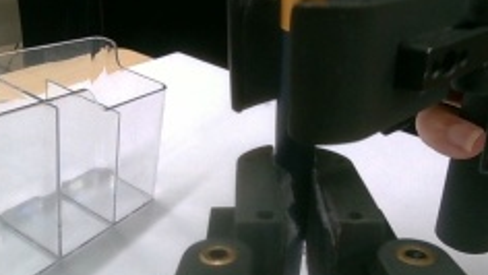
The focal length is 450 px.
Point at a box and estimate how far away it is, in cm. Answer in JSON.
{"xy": [27, 125], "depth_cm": 19.5}
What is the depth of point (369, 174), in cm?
40.6
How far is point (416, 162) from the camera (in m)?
0.44
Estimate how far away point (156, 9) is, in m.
1.23
